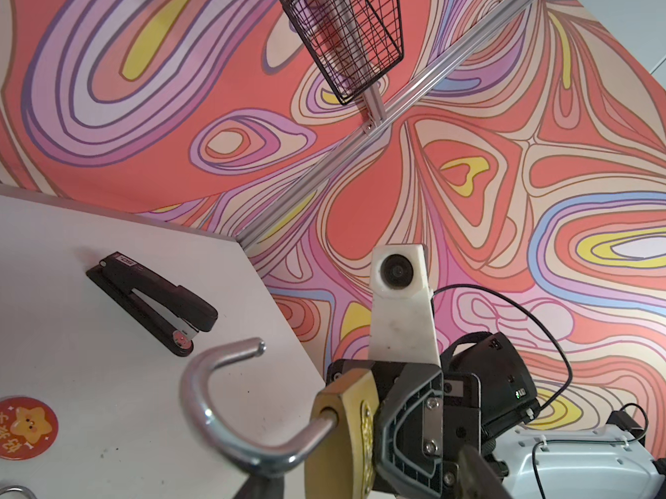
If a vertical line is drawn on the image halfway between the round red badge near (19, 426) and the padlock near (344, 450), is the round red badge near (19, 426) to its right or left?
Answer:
left
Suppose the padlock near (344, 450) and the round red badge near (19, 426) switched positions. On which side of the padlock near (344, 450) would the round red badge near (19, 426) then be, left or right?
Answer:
right
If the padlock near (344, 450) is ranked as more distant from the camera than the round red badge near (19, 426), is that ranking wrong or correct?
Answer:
wrong
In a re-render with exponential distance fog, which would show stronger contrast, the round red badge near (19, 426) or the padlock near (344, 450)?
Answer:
the padlock
